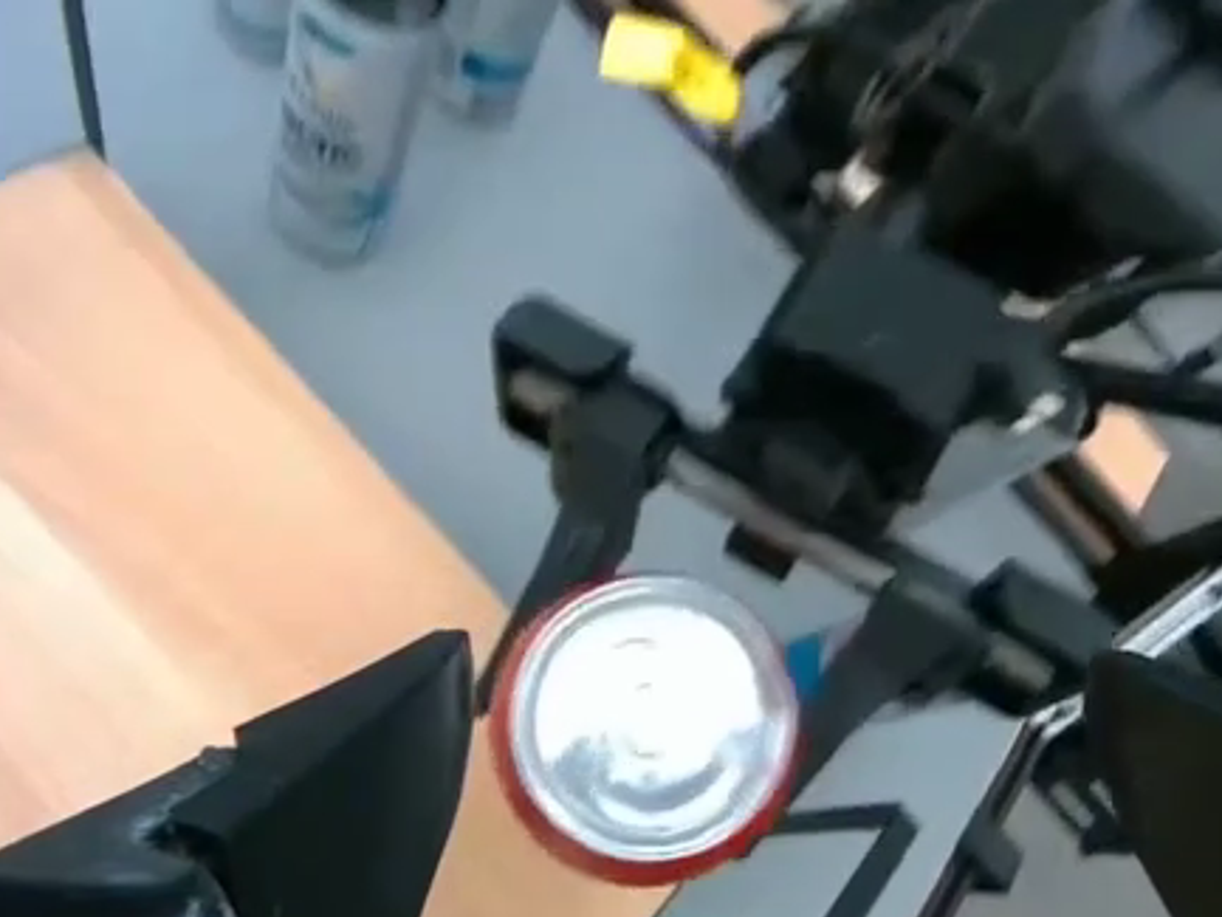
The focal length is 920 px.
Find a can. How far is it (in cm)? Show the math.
Pixel: (642, 718)
Edges: (596, 585), (694, 877)
Apparent size = sqrt((694 - 596)**2 + (877 - 585)**2) = 308 px
Real size ~ 5.9 cm
Distance = focal length * real size / apparent size = 920 * 5.9 / 308 = 17.6 cm
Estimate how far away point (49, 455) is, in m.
0.341
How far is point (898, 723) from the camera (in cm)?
52.5
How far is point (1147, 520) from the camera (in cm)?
69.0
